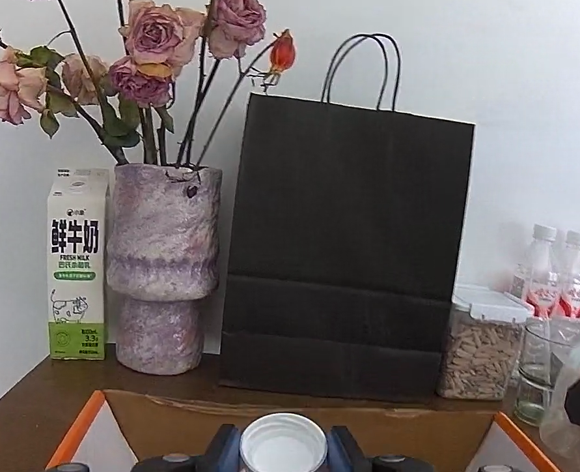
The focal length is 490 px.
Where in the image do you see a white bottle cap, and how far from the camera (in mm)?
(284,453), 140 mm

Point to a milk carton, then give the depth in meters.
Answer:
(78, 266), 0.540 meters

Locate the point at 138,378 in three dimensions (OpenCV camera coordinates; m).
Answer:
(-0.177, 0.161, 0.529)

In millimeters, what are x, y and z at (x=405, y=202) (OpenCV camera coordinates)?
(125, -39, 521)

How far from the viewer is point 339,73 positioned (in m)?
0.59

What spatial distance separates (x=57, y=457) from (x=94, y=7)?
58.6cm

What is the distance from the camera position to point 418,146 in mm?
517

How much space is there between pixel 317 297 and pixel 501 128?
1.149ft

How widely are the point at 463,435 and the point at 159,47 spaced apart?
428mm

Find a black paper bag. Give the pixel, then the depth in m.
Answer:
(345, 259), 0.529 m

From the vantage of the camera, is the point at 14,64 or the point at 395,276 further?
the point at 395,276

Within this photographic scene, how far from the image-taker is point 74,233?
1.754ft

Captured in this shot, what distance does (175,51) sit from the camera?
42.0 centimetres

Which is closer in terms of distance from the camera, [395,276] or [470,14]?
[395,276]

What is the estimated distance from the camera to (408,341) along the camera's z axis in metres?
0.53

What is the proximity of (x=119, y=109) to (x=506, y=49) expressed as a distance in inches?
20.15

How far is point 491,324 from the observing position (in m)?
0.54

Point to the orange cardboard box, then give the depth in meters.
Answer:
(409,429), 0.359 meters

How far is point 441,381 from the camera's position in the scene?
0.56 m

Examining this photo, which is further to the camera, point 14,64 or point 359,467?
point 14,64

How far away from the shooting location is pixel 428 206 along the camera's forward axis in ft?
1.70
